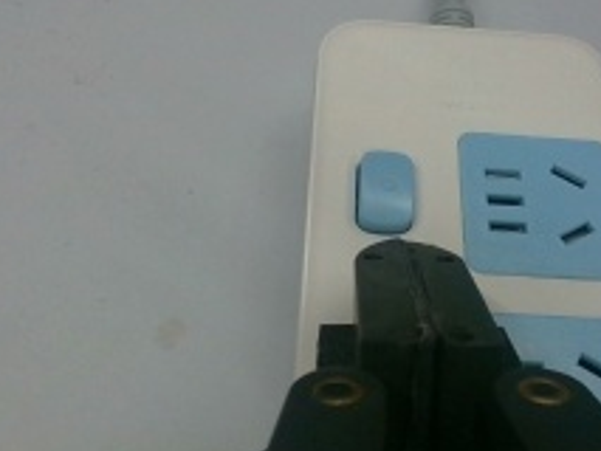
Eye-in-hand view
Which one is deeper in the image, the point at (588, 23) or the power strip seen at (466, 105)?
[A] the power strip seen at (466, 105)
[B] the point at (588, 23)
[B] the point at (588, 23)
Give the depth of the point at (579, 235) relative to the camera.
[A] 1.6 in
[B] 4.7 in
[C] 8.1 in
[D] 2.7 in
[B] 4.7 in
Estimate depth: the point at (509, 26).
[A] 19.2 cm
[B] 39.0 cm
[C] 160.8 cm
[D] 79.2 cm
[A] 19.2 cm
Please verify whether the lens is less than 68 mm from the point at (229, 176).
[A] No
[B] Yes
[A] No
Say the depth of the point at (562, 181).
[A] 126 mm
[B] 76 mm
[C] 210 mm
[A] 126 mm
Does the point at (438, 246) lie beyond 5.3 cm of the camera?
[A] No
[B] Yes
[B] Yes
